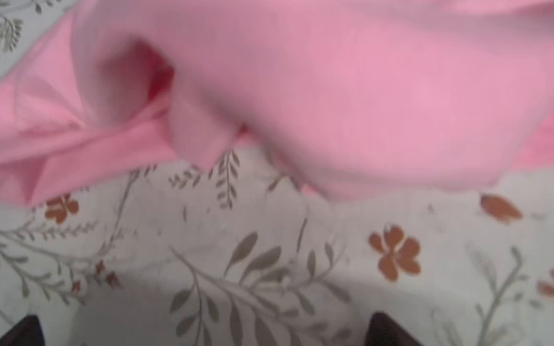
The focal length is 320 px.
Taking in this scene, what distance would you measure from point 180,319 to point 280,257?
0.04 metres

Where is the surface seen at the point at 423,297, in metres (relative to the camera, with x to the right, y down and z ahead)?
(0.044, 0.036, 0.119)

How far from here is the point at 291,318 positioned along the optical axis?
11.3 centimetres

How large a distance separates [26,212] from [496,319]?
0.17 meters

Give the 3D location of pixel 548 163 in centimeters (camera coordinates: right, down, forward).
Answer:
(9.4, -0.4, 14.2)

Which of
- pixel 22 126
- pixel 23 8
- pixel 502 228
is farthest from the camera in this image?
pixel 23 8

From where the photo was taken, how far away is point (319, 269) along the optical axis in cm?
12.0

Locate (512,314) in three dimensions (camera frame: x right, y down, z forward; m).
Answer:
(0.067, 0.039, 0.119)

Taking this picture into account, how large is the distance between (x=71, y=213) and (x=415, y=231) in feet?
0.43

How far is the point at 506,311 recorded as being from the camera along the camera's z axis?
11.9cm

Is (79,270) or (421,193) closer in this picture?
(79,270)

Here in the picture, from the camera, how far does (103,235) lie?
119 mm

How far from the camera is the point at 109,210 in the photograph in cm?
12.3

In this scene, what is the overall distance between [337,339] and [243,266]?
0.04 m

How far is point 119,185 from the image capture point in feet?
0.42

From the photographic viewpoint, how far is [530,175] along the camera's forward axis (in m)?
0.14

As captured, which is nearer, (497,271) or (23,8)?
(497,271)

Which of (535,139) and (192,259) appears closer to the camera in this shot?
(192,259)

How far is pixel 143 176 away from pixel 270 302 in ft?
0.22

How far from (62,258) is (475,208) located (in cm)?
15.2

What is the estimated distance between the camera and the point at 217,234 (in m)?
0.12

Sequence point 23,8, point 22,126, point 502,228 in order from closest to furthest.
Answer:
point 22,126 < point 502,228 < point 23,8

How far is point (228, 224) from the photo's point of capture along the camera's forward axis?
124mm
